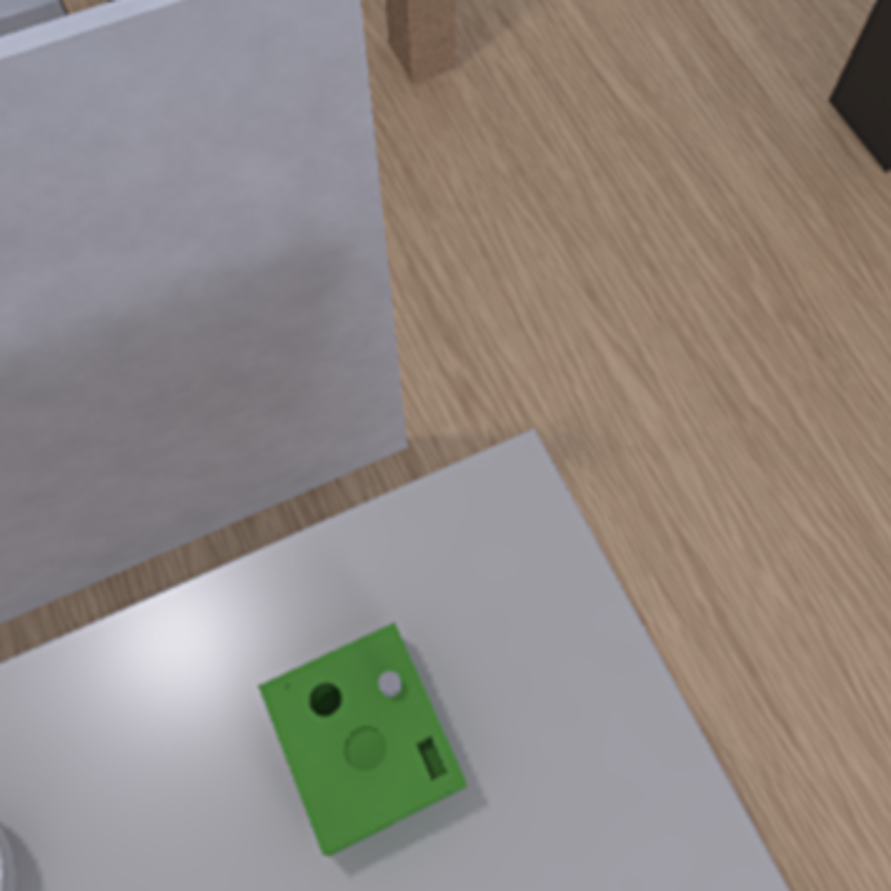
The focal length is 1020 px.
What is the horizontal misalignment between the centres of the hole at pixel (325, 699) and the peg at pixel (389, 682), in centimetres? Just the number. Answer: 4.4
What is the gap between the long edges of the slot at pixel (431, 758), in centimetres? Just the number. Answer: 1.1
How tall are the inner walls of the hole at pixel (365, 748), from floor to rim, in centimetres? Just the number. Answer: 0.6
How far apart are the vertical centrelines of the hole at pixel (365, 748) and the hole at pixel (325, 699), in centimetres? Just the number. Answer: 4.1
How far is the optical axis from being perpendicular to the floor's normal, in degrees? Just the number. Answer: 67
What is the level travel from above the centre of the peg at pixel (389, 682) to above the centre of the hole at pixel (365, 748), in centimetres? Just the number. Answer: 4.3
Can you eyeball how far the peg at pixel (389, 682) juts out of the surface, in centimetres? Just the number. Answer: 1.5
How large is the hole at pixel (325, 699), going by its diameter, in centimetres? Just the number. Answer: 2.2
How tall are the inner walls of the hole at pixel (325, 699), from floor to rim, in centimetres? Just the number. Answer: 3.7
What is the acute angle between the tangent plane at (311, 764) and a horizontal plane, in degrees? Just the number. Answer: 0
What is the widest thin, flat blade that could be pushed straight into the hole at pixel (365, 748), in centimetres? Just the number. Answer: 2.8
